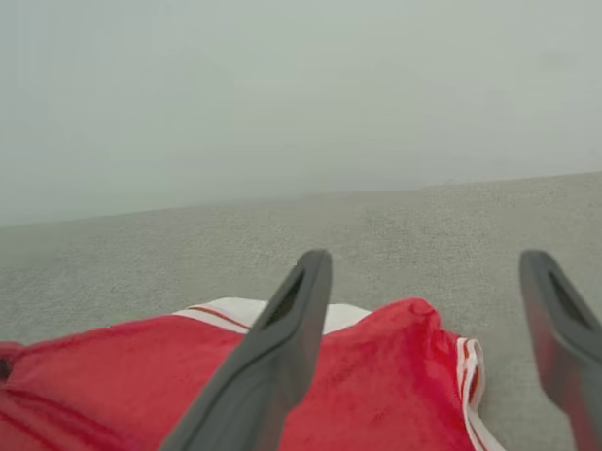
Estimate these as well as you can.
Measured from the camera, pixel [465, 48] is 22 in away.
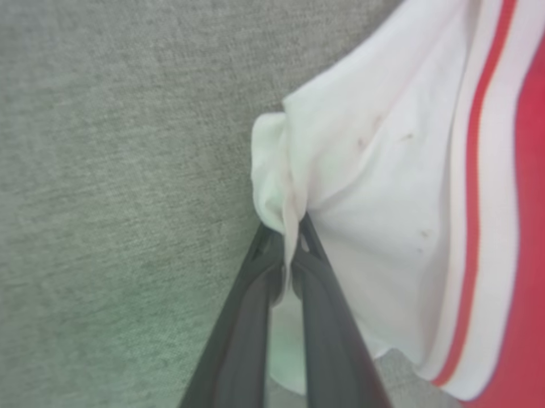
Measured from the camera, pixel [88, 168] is 3 in away.
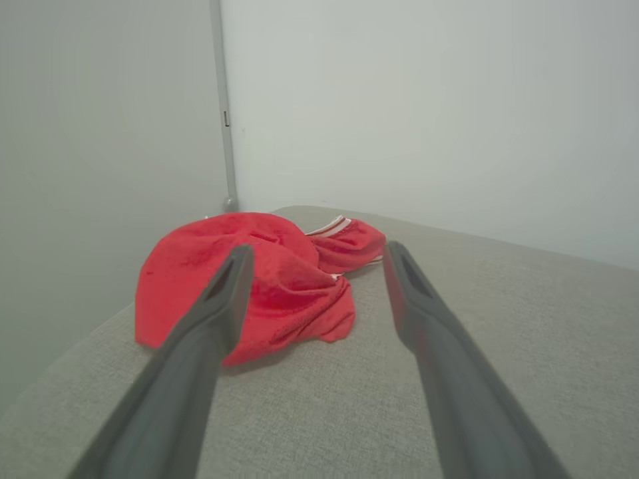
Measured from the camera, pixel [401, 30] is 23 in away.
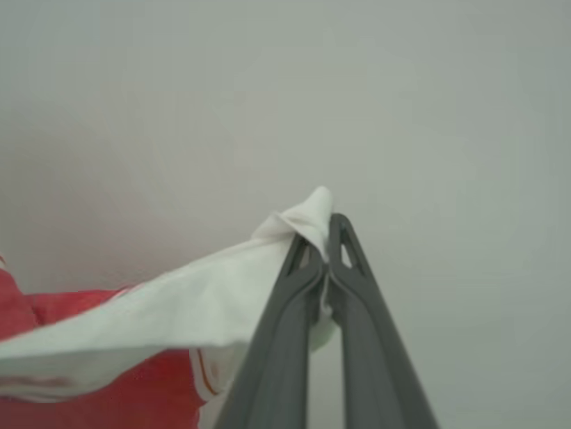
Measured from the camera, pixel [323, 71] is 11 in away.
